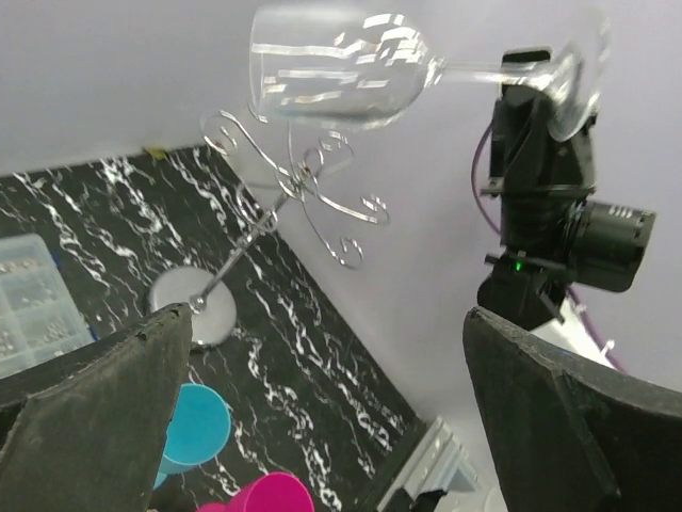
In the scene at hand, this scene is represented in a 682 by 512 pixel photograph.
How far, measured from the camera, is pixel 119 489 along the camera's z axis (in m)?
0.10

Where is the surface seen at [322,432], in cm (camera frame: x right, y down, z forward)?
(-3.1, 29.0, 75.4)

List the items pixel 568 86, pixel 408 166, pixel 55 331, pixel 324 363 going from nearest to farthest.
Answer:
pixel 568 86
pixel 55 331
pixel 408 166
pixel 324 363

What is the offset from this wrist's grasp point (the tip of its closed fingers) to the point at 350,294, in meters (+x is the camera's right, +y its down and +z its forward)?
(0.024, 0.060, 0.792)

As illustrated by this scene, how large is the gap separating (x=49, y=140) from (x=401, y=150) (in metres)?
0.54

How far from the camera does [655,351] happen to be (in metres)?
0.67

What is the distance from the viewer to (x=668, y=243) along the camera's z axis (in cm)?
60.3

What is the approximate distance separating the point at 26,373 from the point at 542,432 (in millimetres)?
104

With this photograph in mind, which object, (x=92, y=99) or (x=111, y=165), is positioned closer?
(x=92, y=99)

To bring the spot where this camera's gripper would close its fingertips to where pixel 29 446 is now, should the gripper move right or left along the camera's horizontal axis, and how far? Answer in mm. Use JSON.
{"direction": "left", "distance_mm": 43}

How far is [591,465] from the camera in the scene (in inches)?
3.03

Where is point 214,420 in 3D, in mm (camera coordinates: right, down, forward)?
(-138, 180, 498)

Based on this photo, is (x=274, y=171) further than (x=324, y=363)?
Yes

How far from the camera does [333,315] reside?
0.92 meters

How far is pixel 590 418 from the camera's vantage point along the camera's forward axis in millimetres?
77

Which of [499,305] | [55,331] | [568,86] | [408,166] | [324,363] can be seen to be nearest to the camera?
[568,86]

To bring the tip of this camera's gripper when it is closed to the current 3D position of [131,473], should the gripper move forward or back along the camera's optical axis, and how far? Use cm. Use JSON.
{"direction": "back", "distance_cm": 4.4}

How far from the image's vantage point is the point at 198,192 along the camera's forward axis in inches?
34.52

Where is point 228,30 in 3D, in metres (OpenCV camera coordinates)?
(-0.180, -0.361, 0.734)

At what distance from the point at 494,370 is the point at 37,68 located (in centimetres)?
66.5

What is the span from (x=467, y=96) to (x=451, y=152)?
8.5cm

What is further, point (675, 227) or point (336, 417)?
point (336, 417)

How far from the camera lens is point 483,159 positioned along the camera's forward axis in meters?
0.70

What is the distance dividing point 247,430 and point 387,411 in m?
0.30

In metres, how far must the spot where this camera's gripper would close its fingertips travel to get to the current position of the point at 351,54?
0.16

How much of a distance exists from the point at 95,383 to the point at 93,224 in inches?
27.73

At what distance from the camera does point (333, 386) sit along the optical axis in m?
0.82
